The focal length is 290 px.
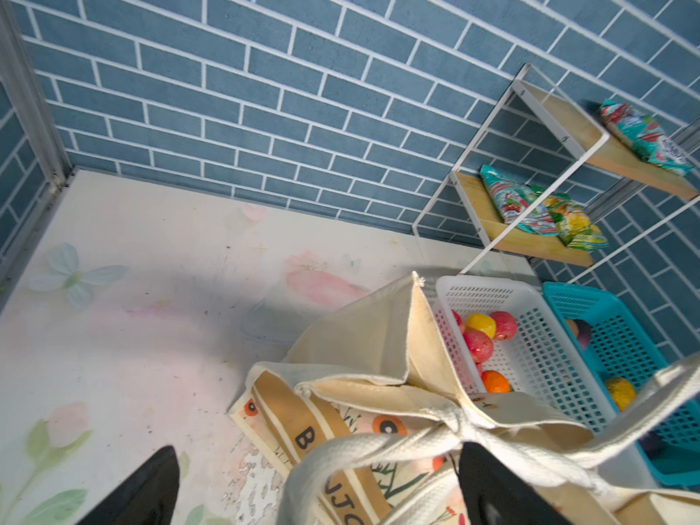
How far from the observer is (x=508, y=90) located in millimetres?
589

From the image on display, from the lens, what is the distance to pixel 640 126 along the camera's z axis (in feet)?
1.862

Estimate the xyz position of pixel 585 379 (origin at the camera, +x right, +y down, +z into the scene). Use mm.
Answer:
(401, 190, 544)

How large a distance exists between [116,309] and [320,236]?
391 mm

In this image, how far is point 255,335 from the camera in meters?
0.456

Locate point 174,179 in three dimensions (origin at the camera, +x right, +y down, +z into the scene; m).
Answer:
(-0.357, -0.155, 0.574)

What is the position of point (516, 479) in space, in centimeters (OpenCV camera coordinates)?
(4.2, 5.2, 7.7)

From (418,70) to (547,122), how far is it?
217mm

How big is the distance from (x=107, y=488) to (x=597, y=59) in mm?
930

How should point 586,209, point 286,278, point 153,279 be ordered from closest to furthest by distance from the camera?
point 153,279
point 286,278
point 586,209

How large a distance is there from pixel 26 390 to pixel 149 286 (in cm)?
18.1

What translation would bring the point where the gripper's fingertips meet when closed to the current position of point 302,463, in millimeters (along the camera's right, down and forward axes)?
(-12, 32, 44)

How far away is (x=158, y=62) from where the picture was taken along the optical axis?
1.415ft

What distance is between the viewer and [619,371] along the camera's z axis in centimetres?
72.8

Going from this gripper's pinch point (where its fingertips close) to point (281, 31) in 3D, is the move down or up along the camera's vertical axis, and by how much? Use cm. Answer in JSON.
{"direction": "up", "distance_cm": 36.8}

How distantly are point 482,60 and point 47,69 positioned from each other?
0.671 meters

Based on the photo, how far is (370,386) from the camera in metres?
0.192

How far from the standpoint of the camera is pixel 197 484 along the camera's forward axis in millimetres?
320

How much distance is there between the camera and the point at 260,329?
46.5cm

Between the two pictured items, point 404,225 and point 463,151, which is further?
point 404,225

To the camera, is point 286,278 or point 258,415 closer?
point 258,415

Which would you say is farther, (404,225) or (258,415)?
(404,225)

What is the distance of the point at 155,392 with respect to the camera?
0.355 m

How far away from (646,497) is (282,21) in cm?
60.3

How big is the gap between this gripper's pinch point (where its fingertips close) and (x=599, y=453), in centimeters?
22.0

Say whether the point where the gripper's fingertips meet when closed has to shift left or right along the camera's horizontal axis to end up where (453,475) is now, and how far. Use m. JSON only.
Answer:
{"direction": "right", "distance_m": 0.073}

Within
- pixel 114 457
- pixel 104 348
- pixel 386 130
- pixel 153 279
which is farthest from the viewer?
pixel 386 130
